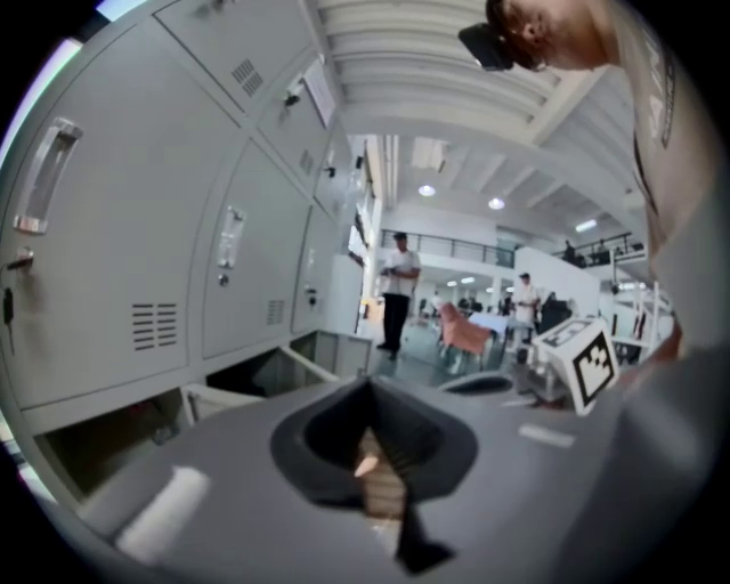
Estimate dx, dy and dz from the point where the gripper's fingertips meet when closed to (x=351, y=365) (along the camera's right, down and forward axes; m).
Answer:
(-0.075, 0.274, 0.626)

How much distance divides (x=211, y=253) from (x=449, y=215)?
6.974 meters

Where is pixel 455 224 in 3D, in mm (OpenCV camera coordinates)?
(3253, -2527, 5623)

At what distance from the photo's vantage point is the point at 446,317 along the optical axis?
2.246 meters

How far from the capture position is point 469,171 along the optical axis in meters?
4.071

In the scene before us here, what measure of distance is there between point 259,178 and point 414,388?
431mm

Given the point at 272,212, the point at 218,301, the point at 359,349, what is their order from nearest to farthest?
the point at 218,301, the point at 272,212, the point at 359,349

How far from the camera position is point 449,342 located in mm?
2122

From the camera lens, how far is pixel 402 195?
18.772 feet

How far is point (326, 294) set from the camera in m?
0.777

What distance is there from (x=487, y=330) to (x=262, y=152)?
8.746 feet

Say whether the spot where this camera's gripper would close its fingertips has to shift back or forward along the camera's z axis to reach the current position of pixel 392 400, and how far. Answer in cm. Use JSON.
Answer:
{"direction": "back", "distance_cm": 2.8}

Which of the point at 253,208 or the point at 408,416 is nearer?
the point at 408,416

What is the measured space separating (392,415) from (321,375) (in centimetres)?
31.2

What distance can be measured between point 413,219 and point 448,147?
2.644 metres

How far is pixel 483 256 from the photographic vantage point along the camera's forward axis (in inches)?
213.25

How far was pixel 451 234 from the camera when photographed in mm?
5606

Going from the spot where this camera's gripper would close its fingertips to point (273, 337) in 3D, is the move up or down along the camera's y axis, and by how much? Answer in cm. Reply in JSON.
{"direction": "down", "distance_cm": 6.6}

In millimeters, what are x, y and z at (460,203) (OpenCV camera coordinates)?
(3407, -3268, 5389)

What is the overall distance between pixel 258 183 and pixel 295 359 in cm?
42.1

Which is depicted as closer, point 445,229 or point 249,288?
point 249,288

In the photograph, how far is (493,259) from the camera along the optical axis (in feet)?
17.701

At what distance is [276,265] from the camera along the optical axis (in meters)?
0.404

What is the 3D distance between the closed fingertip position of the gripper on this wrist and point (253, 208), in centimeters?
37.6

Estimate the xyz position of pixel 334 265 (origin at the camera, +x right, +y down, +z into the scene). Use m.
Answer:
(-0.162, -0.141, 0.851)

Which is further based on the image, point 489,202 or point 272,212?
point 489,202

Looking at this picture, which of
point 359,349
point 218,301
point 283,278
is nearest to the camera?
point 218,301
